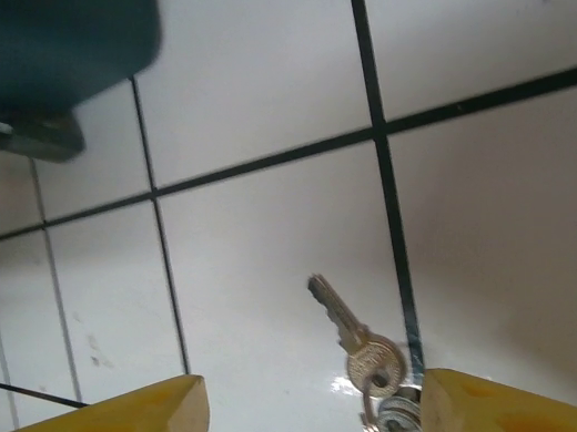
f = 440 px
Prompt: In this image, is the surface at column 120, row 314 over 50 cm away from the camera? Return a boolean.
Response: false

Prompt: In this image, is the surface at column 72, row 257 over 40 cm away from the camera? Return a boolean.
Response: false

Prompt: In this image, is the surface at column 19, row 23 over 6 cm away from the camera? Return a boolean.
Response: true

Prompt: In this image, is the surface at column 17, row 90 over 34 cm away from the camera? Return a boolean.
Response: false

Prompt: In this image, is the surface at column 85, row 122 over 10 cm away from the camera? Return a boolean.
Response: true

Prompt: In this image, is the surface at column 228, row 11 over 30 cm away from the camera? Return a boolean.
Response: false

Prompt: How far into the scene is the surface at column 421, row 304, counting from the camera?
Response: 11.3 cm

